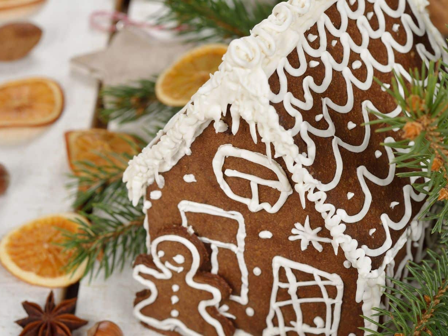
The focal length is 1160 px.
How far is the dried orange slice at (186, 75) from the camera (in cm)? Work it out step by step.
Endpoints: (220, 44), (164, 104)
True span ≈ 4.9 cm
Span in pixels = √((220 − 164)² + (104 − 44)²) = 82 px
Depth = focal length × true span ÷ span in pixels = 1160 × 4.9 ÷ 82 = 69.3 cm
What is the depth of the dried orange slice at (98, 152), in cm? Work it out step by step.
Endpoints: (66, 154), (138, 145)
True span ≈ 4.3 cm
Span in pixels = √((138 − 66)² + (154 − 145)²) = 73 px
Depth = focal length × true span ÷ span in pixels = 1160 × 4.3 ÷ 73 = 68.3 cm
